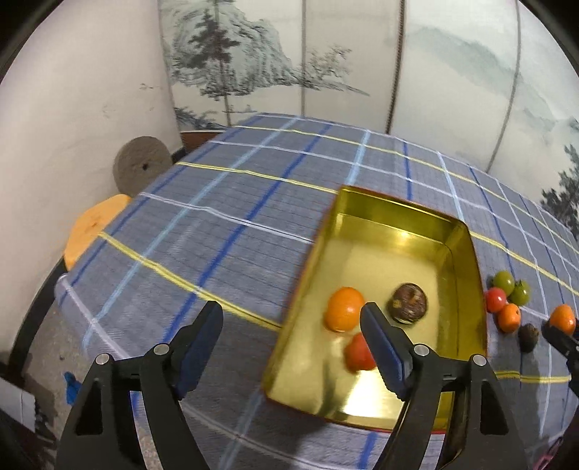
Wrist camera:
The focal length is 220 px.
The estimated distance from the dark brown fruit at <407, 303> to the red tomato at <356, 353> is 6.9 cm.
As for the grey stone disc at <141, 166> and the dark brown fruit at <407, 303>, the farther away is the grey stone disc.
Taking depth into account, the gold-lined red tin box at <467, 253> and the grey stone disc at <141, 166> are 164.8 cm apart.
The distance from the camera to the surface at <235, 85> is 102.3 cm.
